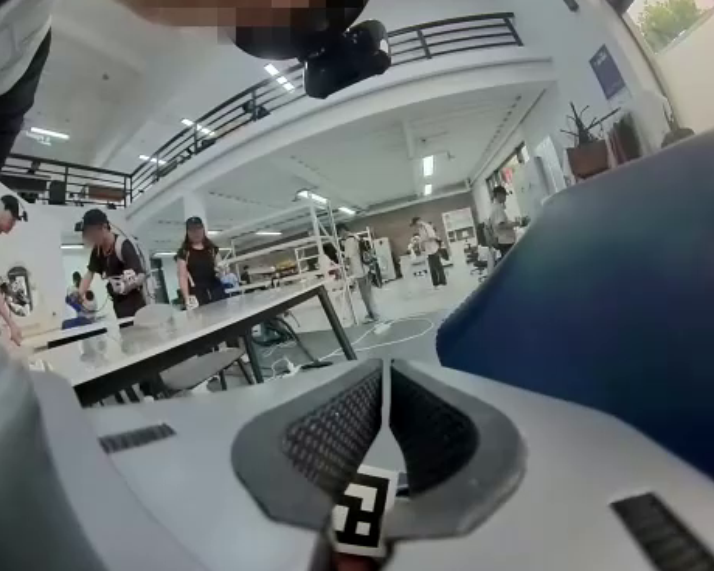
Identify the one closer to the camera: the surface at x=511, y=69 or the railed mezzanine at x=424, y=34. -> surface at x=511, y=69
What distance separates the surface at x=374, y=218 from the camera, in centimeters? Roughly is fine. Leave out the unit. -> 541
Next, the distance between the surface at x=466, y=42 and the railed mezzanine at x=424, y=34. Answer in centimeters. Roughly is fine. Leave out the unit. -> 58
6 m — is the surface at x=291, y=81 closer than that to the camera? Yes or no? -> yes
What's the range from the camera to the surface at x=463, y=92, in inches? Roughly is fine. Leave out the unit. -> 72
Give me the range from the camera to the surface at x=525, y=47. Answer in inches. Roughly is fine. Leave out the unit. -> 54
